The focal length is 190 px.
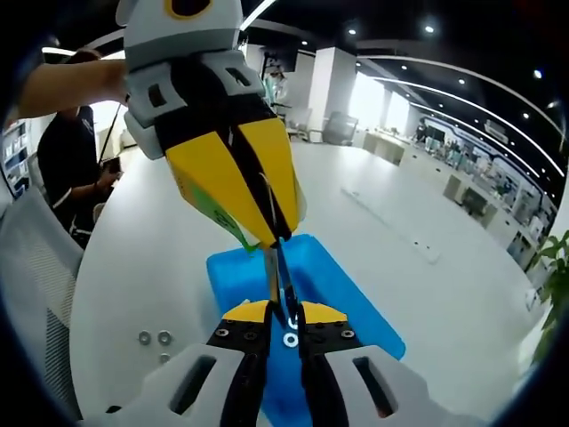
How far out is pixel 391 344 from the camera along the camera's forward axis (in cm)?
11.9

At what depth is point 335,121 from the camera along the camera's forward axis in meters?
2.264

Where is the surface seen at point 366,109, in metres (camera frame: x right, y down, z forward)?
(1.974, -2.635, 3.736)

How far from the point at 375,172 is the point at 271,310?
0.728 meters

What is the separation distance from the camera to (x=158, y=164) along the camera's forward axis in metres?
0.478

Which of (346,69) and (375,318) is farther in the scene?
(346,69)

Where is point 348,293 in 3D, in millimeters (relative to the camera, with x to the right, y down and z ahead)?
(62, 75, 170)

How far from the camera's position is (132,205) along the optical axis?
0.967 ft

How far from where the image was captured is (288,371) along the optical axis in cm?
13.1

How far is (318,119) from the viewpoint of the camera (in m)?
3.483

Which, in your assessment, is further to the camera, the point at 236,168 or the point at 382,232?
the point at 382,232

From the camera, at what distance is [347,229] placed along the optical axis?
330 millimetres

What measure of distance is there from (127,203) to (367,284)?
1.543 feet

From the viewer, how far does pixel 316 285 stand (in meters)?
0.210

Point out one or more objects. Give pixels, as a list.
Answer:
- tweezers [270,270]

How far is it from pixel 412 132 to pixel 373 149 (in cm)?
313.8

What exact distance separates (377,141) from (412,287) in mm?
3002

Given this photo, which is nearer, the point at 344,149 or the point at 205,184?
the point at 205,184
